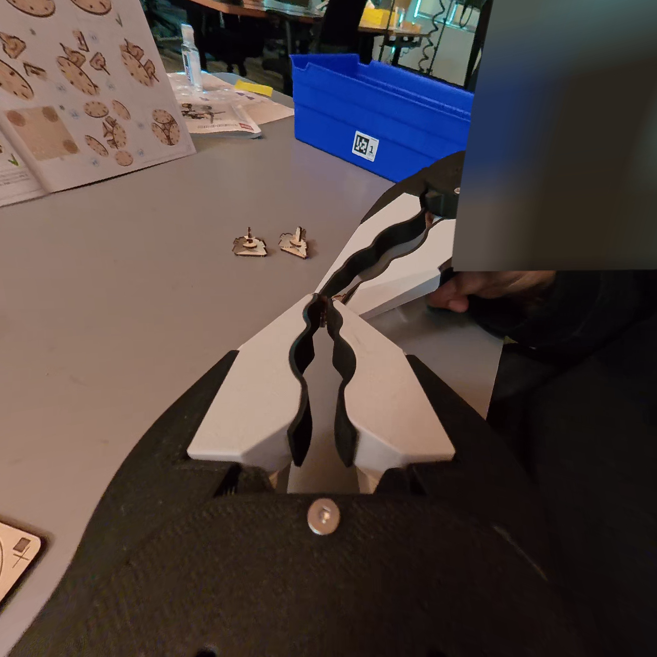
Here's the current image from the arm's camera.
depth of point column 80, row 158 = 28.1 centimeters
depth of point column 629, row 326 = 21.7 centimeters
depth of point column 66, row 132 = 26.9 centimeters
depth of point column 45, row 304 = 19.7 centimeters
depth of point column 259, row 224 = 30.3 centimeters
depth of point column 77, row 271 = 22.0 centimeters
